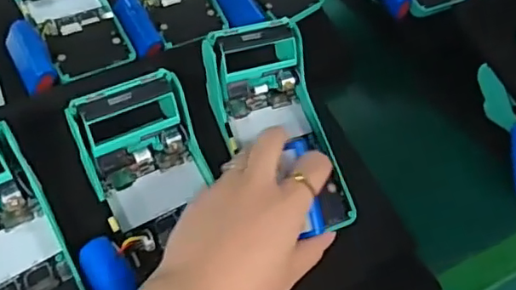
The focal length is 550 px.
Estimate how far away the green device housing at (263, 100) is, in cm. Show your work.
Edges: (264, 21), (331, 231)
True size ≈ 16.9 cm
Apparent size = sqrt((331 - 264)^2 + (231 - 21)^2) = 220 px
Distance = focal length * true size / apparent size = 550 * 16.9 / 220 = 42.2 cm
